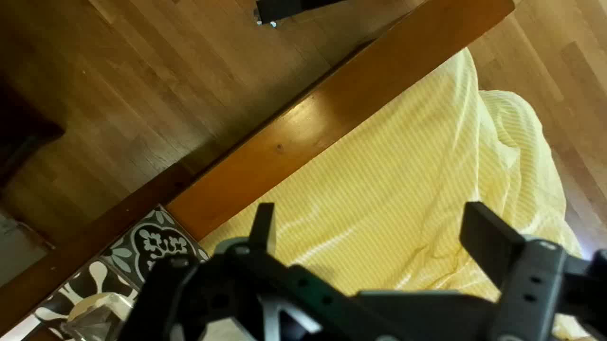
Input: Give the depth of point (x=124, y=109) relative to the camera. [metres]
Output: around 1.437m
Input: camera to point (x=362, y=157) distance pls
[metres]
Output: around 0.530m
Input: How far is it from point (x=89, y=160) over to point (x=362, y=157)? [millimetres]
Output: around 1434mm
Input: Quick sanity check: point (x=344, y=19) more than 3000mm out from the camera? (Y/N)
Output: N
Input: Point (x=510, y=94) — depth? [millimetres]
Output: around 556mm
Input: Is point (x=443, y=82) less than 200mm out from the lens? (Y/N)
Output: N
